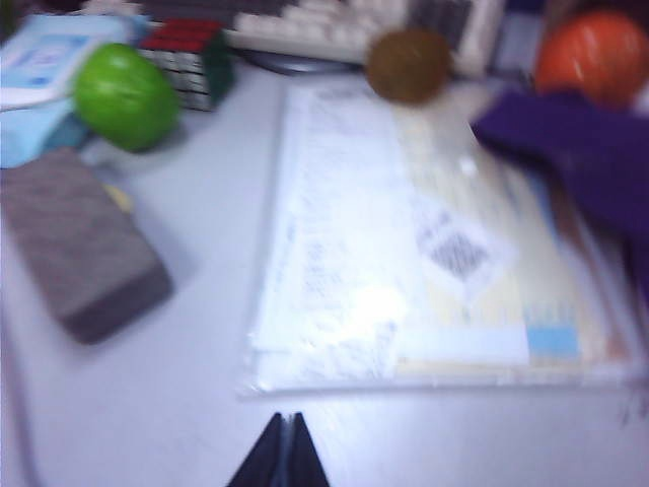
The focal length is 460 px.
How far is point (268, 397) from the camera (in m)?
0.248
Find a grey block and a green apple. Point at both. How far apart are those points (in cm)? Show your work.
Grey block: pixel (99, 274), depth ≈ 26.8 cm
Green apple: pixel (125, 98), depth ≈ 34.5 cm
Gap in the image plane ≈ 12.7 cm
Depth gap = 34.5 − 26.8 = 7.7 cm
Distance = √(gap in the image plane² + depth gap²) = √(12.7² + 7.7²) = 14.9 cm
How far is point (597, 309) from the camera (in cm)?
26.4
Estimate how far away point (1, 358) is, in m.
0.274
